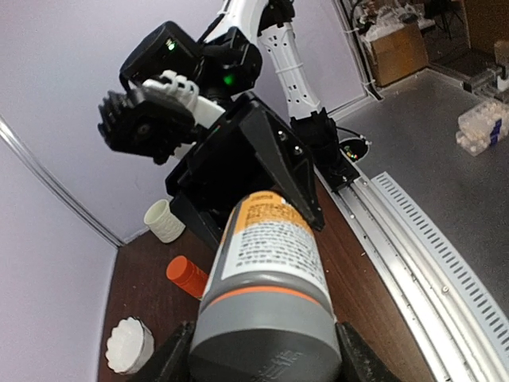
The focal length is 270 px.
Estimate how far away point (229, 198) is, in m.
0.212
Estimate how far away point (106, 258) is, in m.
0.814
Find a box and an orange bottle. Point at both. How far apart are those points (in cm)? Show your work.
Box: at (398, 55), depth ~ 67.6 cm
Orange bottle: at (183, 272), depth ~ 45.0 cm
Gap in the image plane ~ 80.7 cm
Depth gap = 67.6 - 45.0 = 22.6 cm
Straight-line distance = sqrt(gap in the image plane**2 + depth gap**2) = sqrt(80.7**2 + 22.6**2) = 83.8 cm
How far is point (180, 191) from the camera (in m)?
0.189
